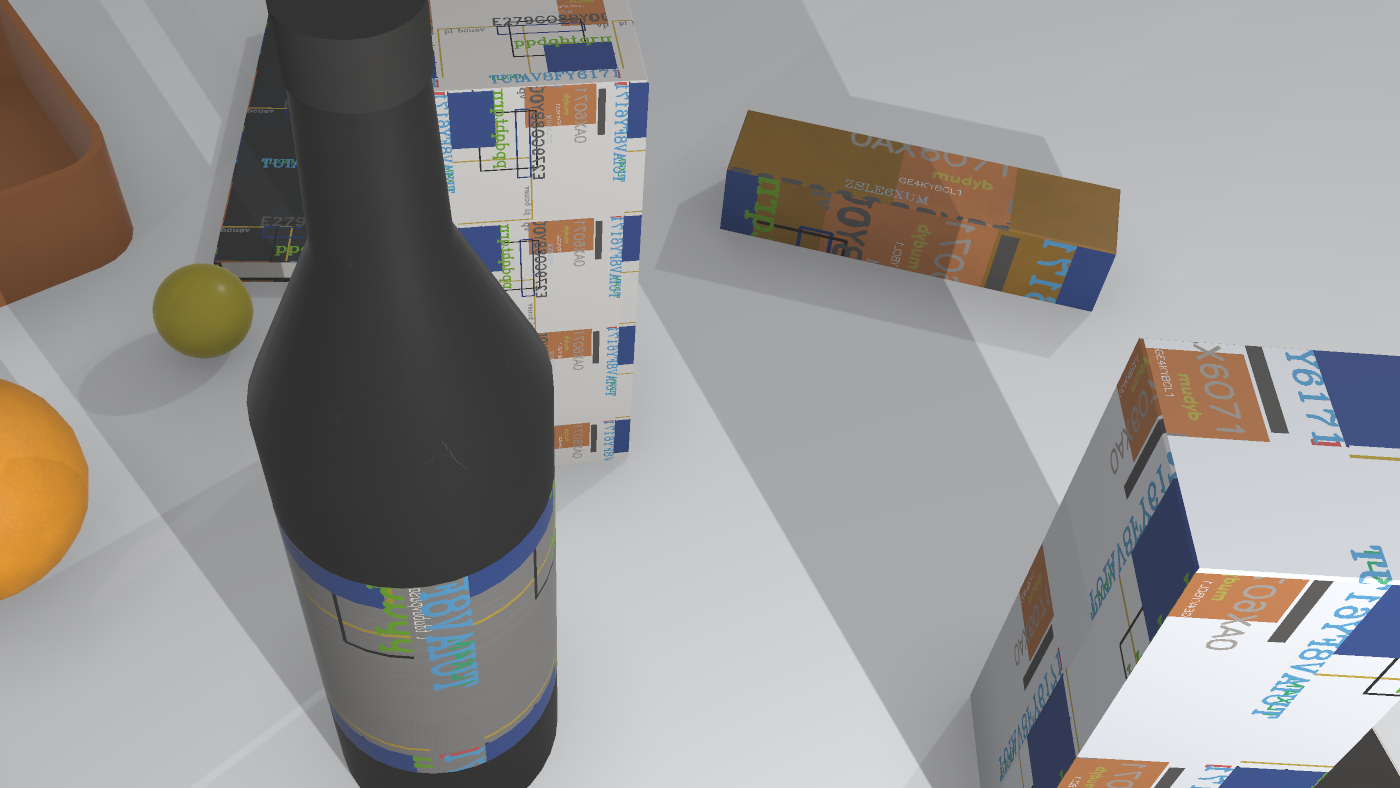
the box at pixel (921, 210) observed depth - 62.6 cm
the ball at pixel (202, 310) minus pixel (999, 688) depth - 8.8 cm
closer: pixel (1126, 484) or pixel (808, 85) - Pixel (1126, 484)
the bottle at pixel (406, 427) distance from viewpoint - 31.7 cm
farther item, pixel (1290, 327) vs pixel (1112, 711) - Pixel (1290, 327)
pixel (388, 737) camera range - 42.1 cm
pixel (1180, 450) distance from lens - 33.7 cm
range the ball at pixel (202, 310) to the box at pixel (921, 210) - 31.3 cm
